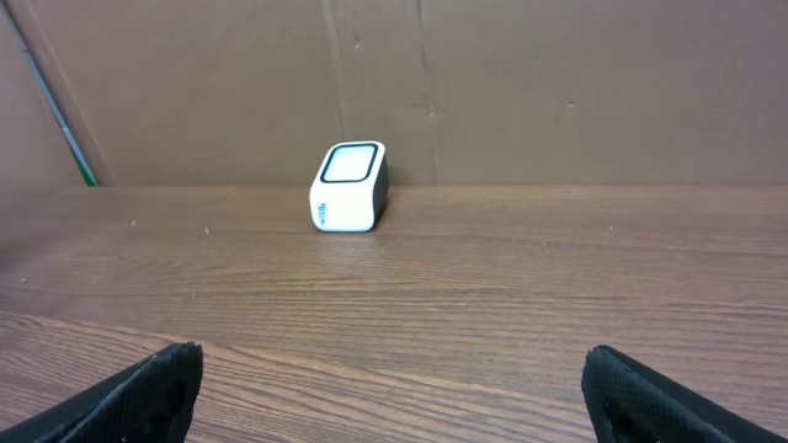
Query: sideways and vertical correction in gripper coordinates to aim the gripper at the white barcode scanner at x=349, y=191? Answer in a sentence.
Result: The gripper should go 5.7 cm to the left and 11.1 cm down.
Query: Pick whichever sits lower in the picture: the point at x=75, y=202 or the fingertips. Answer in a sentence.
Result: In the picture, the fingertips appear lower than the point at x=75, y=202.
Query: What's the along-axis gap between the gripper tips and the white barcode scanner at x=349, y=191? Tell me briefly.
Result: 41.5 cm from the fingertips.
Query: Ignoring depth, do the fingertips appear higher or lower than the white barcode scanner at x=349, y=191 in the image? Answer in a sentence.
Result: The fingertips are lower in the image.
